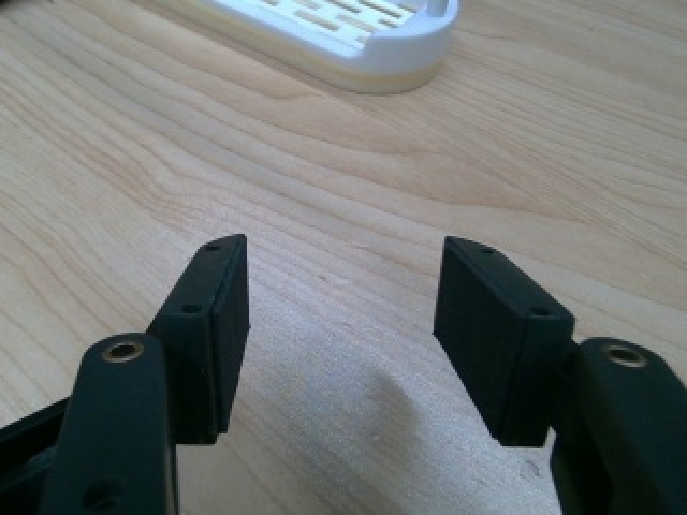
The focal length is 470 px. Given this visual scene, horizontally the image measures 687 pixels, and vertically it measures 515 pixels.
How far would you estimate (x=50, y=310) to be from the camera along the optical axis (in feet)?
0.40

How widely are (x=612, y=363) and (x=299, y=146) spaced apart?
12.7 centimetres

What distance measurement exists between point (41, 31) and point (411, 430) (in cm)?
21.8

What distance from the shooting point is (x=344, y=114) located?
0.18m

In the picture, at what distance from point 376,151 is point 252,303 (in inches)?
3.00

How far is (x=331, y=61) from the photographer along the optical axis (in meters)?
0.18

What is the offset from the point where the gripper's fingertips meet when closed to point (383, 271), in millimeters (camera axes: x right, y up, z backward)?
(12, 2, -29)

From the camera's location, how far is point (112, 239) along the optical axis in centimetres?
13.6

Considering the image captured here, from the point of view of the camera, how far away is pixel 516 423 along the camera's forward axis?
7.8 centimetres

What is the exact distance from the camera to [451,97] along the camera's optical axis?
195 mm

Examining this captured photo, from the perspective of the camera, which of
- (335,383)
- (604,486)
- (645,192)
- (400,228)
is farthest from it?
(645,192)

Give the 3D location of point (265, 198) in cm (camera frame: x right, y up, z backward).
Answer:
(-2.6, 1.9, -15.3)

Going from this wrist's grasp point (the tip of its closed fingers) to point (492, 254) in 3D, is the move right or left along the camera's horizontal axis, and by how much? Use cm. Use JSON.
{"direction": "right", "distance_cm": 2.9}

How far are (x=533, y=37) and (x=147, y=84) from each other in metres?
0.18

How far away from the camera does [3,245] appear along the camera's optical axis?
0.13 m

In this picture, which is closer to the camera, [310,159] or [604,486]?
[604,486]

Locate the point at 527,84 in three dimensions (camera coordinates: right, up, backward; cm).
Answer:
(7.8, 7.4, -20.7)

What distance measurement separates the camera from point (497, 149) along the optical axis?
180mm

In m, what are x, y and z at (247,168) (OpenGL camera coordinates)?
(-0.033, 0.031, -0.160)

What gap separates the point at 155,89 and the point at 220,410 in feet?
0.49

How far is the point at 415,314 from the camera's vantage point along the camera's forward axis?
135 mm

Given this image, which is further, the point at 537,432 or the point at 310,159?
the point at 310,159

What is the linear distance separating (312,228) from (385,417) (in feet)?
0.20

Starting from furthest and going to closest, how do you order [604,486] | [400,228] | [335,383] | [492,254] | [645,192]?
1. [645,192]
2. [400,228]
3. [335,383]
4. [492,254]
5. [604,486]

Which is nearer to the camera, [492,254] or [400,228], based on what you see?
[492,254]

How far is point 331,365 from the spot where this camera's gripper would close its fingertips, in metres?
0.02

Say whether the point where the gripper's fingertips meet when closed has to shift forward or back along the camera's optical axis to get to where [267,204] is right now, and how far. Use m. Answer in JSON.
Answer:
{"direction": "forward", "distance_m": 0.038}
